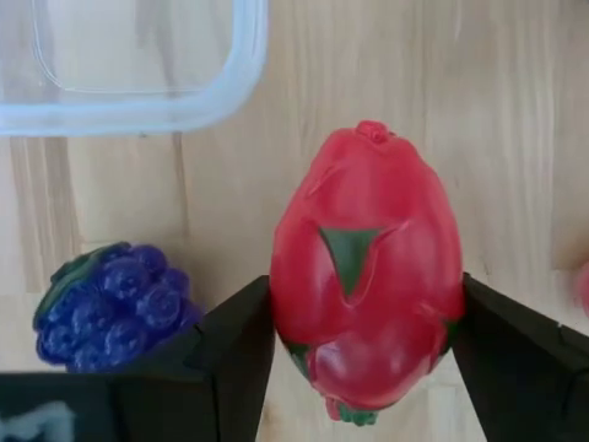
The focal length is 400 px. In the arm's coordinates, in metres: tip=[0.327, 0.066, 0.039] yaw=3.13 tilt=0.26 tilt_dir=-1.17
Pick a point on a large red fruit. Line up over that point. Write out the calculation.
Large red fruit: pixel (367, 301)
Spot straight below the gripper: (361, 289)
Gap right in the picture: about 0.002 m
Gap up in the picture: about 0.005 m (measured parallel to the ground, though from here the point appears below the landing spot)
Picture right, in the arm's axes = (cos(yaw), sin(yaw)) = (cos(3.13), sin(3.13)) = (-1.000, 0.012)
Picture up, in the arm's axes = (-sin(yaw), cos(yaw)) = (-0.012, -1.000)
Move = gap right * picture right + gap up * picture up = 0.002 * (-1.000, 0.012) + 0.005 * (-0.012, -1.000) = (-0.002, -0.005) m
New position = tip + move = (0.327, 0.066) + (-0.002, -0.005) = (0.325, 0.061) m
Length of the move = sqrt((-0.002)^2 + (-0.005)^2) = 0.005 m
Lined up before moving (within 0.02 m)? 0.005 < 0.02, so yes
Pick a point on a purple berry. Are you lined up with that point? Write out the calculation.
Purple berry: pixel (146, 253)
Spot straight below the gripper: (361, 289)
Gap right in the picture: about -0.074 m
Gap up in the picture: about 0.003 m
Picture right, in the arm's axes = (cos(yaw), sin(yaw)) = (cos(3.13), sin(3.13)) = (-1.000, 0.012)
Picture up, in the arm's axes = (-sin(yaw), cos(yaw)) = (-0.012, -1.000)
Move = gap right * picture right + gap up * picture up = -0.074 * (-1.000, 0.012) + 0.003 * (-0.012, -1.000) = (0.074, -0.004) m
New position = tip + move = (0.327, 0.066) + (0.074, -0.004) = (0.401, 0.062) m
Length of the move = sqrt(0.074^2 + (-0.004)^2) = 0.074 m
Lined up (within 0.02 m)? 0.074 >= 0.02, so no
